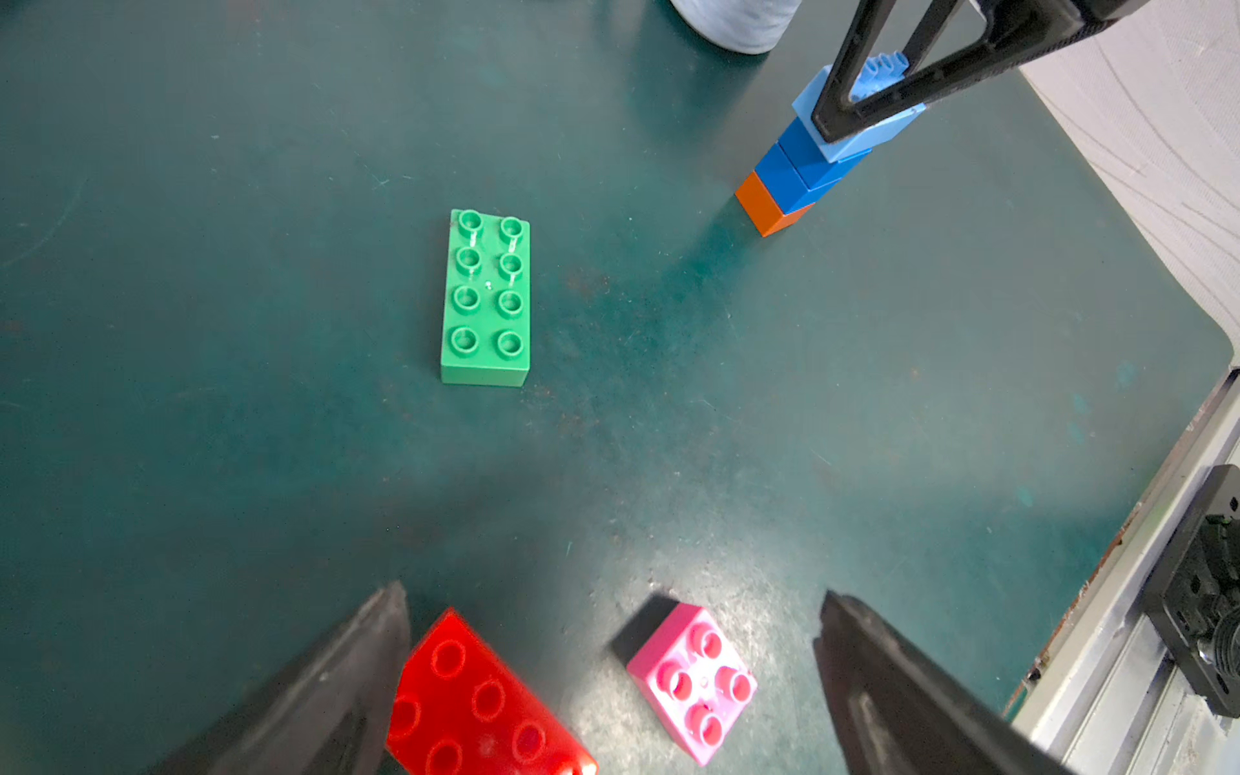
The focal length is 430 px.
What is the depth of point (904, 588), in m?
0.21
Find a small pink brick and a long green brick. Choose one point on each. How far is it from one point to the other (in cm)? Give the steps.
Small pink brick: at (691, 673), depth ≈ 14.1 cm
Long green brick: at (484, 348), depth ≈ 15.9 cm
Gap across the image ≈ 12.3 cm
Depth gap = 15.9 − 14.1 = 1.8 cm
Total distance = √(gap across the image² + depth gap²) = √(12.3² + 1.8²) = 12.4 cm
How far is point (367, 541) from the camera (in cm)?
14.3
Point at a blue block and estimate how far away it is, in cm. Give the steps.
Pixel: (816, 170)
Edges: (779, 142), (847, 172)
Size in pixels = √((847 − 779)² + (172 − 142)²) = 74 px
Physical size ≈ 3.6 cm
Distance from the camera = focal length × physical size ÷ size in pixels = 430 × 3.6 ÷ 74 = 20.9 cm
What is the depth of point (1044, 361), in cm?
30.6
